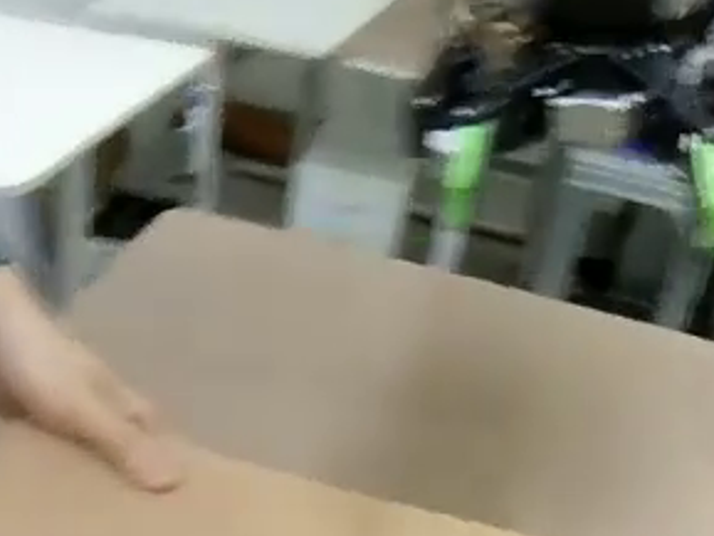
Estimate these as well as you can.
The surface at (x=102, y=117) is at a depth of 1.058 m.
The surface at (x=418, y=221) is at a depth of 2.488 m.
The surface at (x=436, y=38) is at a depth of 1.934 m.
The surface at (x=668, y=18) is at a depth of 0.383 m.
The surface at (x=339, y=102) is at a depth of 2.570 m.
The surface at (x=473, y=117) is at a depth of 0.354 m.
